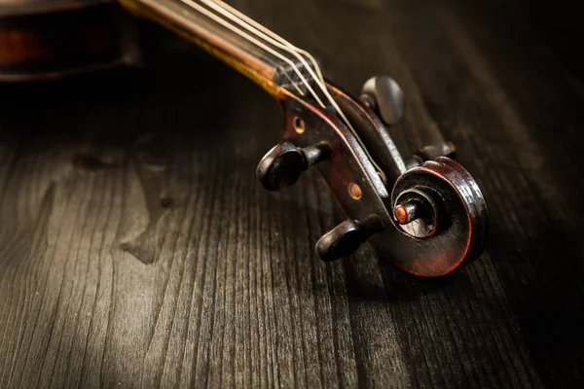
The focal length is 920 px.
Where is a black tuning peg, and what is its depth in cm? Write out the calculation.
Position in the image: (288, 163)
Opposite edges: (258, 177), (328, 145)
Span in pixels = sqrt((328 - 258)^2 + (177 - 145)^2) = 77 px
Physical span ≈ 3.1 cm
Distance from the camera = focal length * physical span / span in pixels = 920 * 3.1 / 77 = 37.0 cm
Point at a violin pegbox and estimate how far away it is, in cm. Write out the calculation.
Position in the image: (382, 183)
Opposite edges: (282, 107), (479, 255)
Span in pixels = sqrt((479 - 282)^2 + (255 - 107)^2) = 246 px
Physical span ≈ 10.1 cm
Distance from the camera = focal length * physical span / span in pixels = 920 * 10.1 / 246 = 37.8 cm
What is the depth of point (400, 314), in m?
0.377
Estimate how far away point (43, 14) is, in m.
0.456
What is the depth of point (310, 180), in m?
0.457
